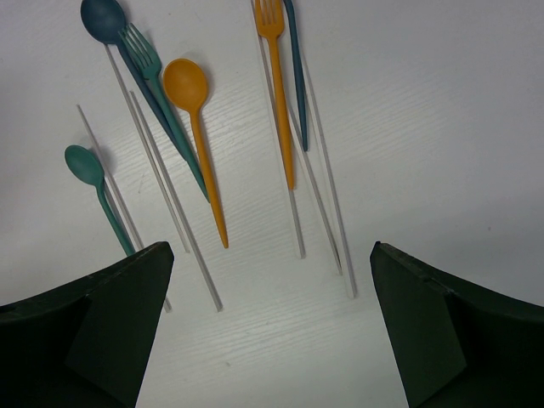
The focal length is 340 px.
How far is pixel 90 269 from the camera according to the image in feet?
1.191

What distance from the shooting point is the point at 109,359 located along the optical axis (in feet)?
0.310

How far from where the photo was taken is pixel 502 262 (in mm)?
269

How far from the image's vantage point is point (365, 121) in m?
0.280

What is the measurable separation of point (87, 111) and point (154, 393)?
1.012 feet

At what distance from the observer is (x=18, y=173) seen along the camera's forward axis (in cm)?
36.9

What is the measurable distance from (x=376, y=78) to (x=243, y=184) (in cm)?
14.6

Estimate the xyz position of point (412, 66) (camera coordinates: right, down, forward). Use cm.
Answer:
(11.5, -10.9, 26.7)

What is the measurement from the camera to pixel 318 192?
296 millimetres

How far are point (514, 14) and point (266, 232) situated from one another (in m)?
0.258

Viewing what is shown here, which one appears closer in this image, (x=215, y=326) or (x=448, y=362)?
(x=448, y=362)

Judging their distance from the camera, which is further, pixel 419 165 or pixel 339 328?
pixel 339 328

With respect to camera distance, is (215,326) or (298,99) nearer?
(298,99)

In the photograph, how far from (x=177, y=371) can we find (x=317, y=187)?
0.802 ft

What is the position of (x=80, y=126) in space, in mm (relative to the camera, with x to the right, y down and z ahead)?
(-196, -79, 344)

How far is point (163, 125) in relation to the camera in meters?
0.317

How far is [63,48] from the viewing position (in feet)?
1.109
